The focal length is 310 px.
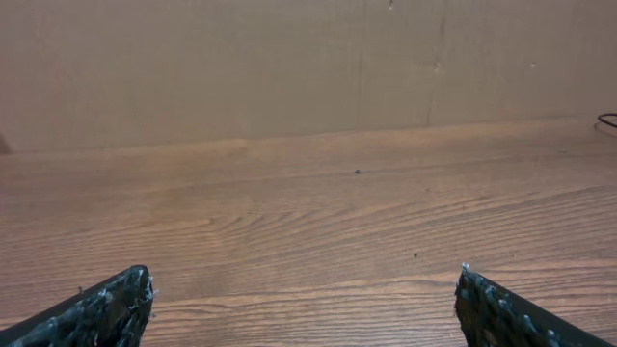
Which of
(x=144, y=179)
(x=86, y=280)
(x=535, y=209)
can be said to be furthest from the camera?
(x=144, y=179)

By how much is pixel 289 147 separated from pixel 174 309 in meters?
0.347

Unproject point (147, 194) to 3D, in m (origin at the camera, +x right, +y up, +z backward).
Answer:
(-0.234, -0.029, -0.452)

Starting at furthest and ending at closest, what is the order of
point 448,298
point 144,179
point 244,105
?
point 244,105 → point 144,179 → point 448,298

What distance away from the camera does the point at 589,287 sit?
29.0 centimetres

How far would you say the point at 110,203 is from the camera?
436 millimetres

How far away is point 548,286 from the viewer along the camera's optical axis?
29.2 cm

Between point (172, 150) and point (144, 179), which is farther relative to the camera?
point (172, 150)

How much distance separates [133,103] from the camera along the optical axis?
0.567 metres

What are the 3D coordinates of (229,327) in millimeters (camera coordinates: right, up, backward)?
(-68, -131, -267)

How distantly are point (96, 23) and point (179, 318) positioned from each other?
0.494 m

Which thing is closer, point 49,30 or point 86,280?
point 86,280

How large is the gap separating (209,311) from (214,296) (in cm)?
1.7

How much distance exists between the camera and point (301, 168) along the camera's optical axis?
0.506 meters

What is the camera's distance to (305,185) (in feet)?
1.504

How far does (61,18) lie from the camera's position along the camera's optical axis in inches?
19.53

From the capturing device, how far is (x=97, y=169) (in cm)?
52.7

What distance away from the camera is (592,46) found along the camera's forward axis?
0.597 m

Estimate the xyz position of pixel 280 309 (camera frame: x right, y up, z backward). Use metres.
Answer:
(-0.027, -0.122, -0.280)

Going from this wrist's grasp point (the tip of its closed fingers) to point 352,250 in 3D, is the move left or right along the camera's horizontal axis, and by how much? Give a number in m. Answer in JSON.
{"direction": "right", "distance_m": 0.048}

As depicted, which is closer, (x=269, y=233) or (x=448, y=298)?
(x=448, y=298)

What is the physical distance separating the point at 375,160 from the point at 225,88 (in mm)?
300

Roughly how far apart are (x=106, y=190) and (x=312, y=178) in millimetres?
311

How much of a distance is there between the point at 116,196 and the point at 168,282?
0.702 feet

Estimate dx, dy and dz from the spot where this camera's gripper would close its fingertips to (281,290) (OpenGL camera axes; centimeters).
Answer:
(-2.5, -7.7, -20.3)

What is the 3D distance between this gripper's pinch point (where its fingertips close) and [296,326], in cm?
19.6

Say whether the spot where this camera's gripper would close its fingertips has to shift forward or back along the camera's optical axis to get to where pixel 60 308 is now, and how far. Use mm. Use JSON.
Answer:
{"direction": "back", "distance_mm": 30}
